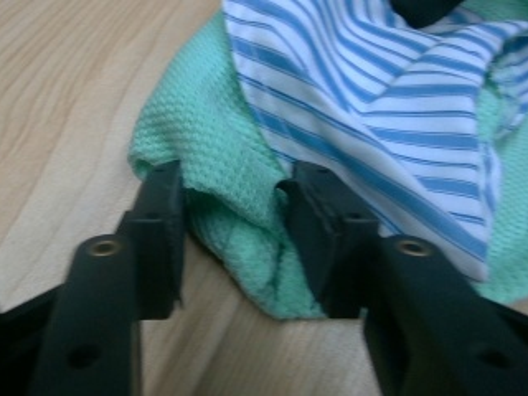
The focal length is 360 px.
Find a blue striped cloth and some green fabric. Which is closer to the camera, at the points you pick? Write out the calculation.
Blue striped cloth: at (362, 86), depth ≈ 12.4 cm
Green fabric: at (197, 127), depth ≈ 9.6 cm
Comparison: 9.6 < 12.4
Closer to the camera: green fabric
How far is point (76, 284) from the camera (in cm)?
6.1
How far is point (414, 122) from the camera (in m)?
0.112
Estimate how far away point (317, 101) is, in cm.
10.1
